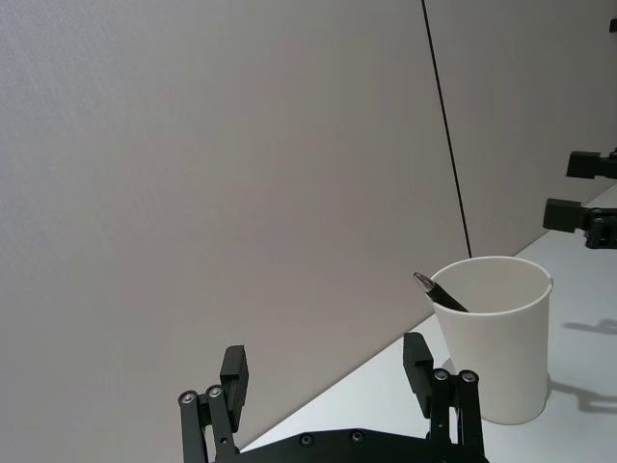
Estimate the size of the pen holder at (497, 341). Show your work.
True span ≈ 13.4 cm
Opposite edges: (492, 257), (492, 421)
Apparent span = 421 − 257 = 164 px
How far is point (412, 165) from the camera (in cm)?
42.3
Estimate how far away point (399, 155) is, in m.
0.413
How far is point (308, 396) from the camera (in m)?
0.387
